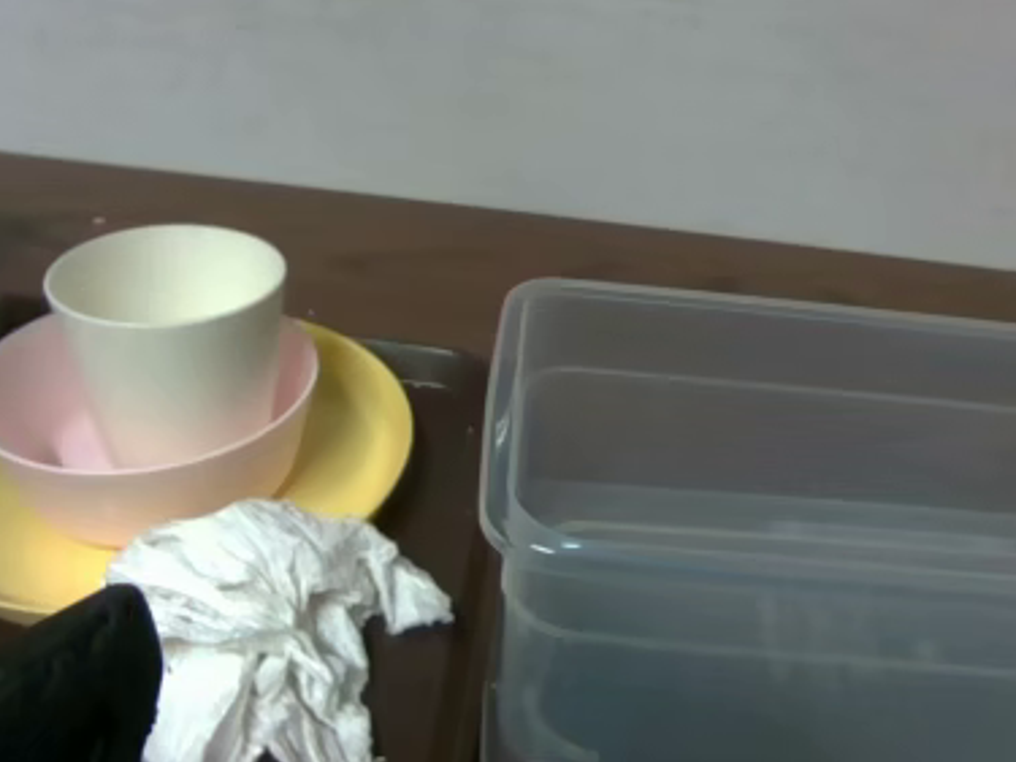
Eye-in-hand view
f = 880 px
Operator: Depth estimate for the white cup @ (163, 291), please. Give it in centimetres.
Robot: about 31.6 centimeters
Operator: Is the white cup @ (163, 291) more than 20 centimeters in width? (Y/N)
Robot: N
